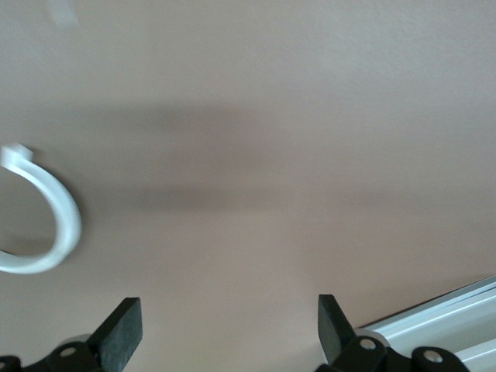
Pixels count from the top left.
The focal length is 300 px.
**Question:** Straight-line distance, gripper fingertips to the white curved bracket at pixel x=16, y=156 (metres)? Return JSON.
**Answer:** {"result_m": 0.343}

